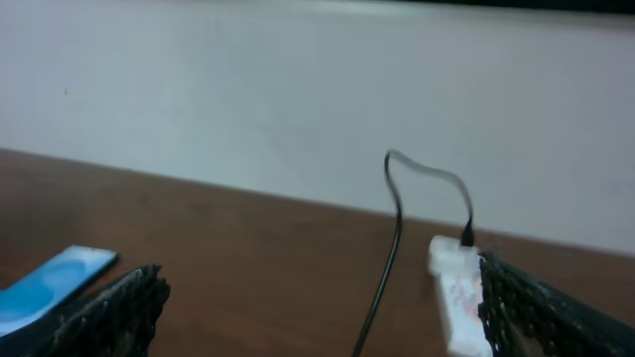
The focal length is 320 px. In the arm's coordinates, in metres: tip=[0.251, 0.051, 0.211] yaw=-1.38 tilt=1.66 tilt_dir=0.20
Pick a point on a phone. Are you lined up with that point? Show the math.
Phone: at (45, 288)
Spot straight below the gripper: below the image
Gap right in the image ≈ -0.303 m
Gap up in the image ≈ 0.226 m
Image right, in the arm's axes = (cos(yaw), sin(yaw)) = (cos(-1.38), sin(-1.38)) = (0.190, -0.982)
Image up, in the arm's axes = (-sin(yaw), cos(yaw)) = (0.982, 0.190)
Move = gap right × image right + gap up × image up = -0.303 × (0.190, -0.982) + 0.226 × (0.982, 0.190) = (0.164, 0.340) m
Target = tip + move = (0.251, 0.051) + (0.164, 0.340) = (0.415, 0.391) m
Length of the move = √(0.164² + 0.340²) = 0.377 m
Lined up (within 0.02 m)? 0.377 ≥ 0.02, so no
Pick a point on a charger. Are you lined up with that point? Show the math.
Charger: at (457, 288)
Spot straight below the gripper: below the image
Gap right in the image ≈ 0.190 m
Gap up in the image ≈ 0.259 m
Image right, in the arm's axes = (cos(yaw), sin(yaw)) = (cos(-1.38), sin(-1.38)) = (0.190, -0.982)
Image up, in the arm's axes = (-sin(yaw), cos(yaw)) = (0.982, 0.190)
Move = gap right × image right + gap up × image up = 0.190 × (0.190, -0.982) + 0.259 × (0.982, 0.190) = (0.290, -0.137) m
Target = tip + move = (0.251, 0.051) + (0.290, -0.137) = (0.541, -0.086) m
Length of the move = √(0.290² + (-0.137)²) = 0.321 m
Lined up (within 0.02 m)? 0.321 ≥ 0.02, so no
